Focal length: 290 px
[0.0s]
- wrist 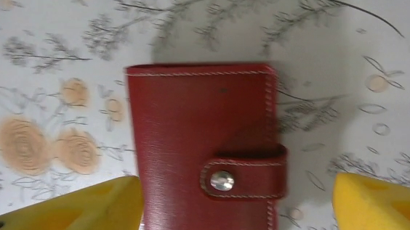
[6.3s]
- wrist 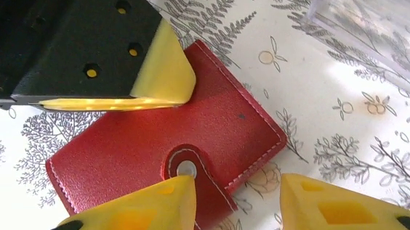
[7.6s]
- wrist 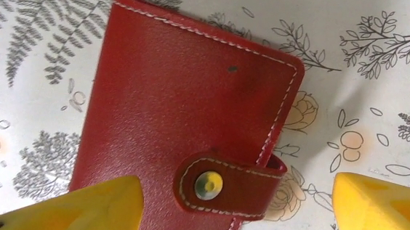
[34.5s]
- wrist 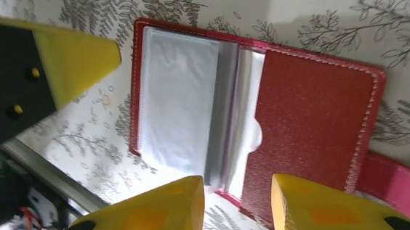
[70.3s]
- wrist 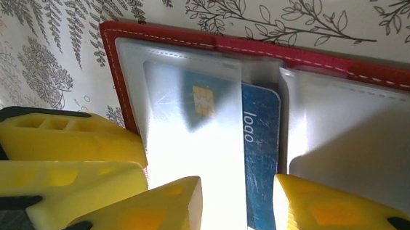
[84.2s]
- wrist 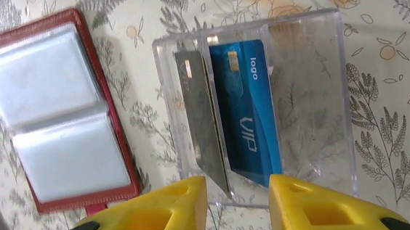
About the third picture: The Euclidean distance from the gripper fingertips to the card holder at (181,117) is three centimetres.
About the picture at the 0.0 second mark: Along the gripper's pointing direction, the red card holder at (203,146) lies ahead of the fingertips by four centimetres.
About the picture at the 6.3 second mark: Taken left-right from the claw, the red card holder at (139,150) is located five centimetres left.
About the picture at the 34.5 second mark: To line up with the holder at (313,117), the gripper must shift right.
